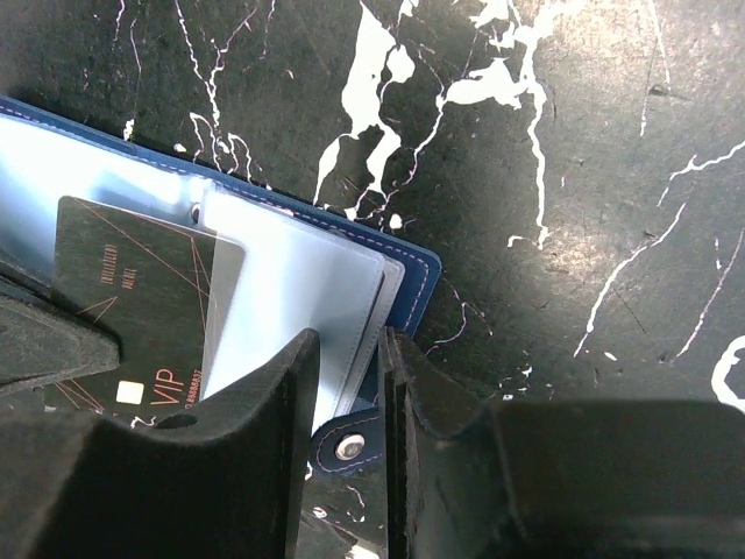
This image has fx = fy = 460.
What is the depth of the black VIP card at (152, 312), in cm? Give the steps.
True size ≈ 4.9 cm
Endpoints: (54, 301), (206, 319)
Size in pixels = √((206 − 54)² + (319 − 301)²) = 153 px
Distance = focal length × true size ÷ size in pixels = 460 × 4.9 ÷ 153 = 14.7 cm
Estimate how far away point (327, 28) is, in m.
0.12
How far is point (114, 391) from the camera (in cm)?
16.7
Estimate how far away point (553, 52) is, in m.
0.11
